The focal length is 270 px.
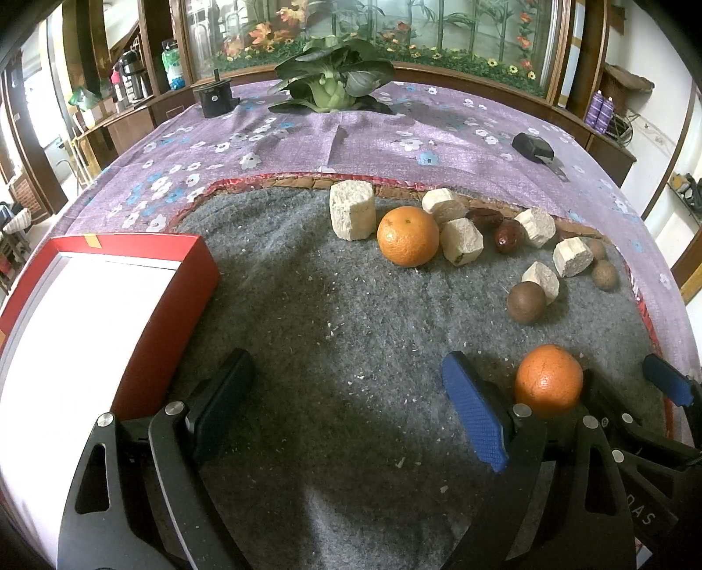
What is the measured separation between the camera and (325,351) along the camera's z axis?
0.389 feet

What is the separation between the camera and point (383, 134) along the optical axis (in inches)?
10.32

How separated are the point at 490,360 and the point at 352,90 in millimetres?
313

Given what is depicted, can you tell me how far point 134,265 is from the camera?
0.348 ft

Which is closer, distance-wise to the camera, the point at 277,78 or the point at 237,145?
the point at 237,145

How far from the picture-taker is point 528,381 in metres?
0.089

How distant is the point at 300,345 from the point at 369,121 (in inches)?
10.94

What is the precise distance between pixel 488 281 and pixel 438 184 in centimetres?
8.5

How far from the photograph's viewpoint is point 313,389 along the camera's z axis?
10.8cm

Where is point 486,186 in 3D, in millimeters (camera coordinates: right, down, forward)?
(117, -84, 195)

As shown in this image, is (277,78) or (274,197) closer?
(274,197)

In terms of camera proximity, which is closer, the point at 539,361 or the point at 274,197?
the point at 539,361

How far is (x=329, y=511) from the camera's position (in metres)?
0.076

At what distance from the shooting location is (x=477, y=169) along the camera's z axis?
8.44 inches

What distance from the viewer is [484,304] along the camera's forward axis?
0.134 meters

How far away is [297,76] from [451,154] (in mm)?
232

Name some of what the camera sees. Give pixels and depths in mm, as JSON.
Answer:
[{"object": "black cylinder", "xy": [215, 99], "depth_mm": 338}, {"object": "leafy green vegetable", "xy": [329, 83], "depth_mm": 271}, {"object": "grey felt mat", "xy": [342, 333], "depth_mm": 124}, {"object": "purple flowered tablecloth", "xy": [307, 145], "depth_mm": 251}]

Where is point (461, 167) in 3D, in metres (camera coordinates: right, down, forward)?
(0.106, -0.111, 0.219)
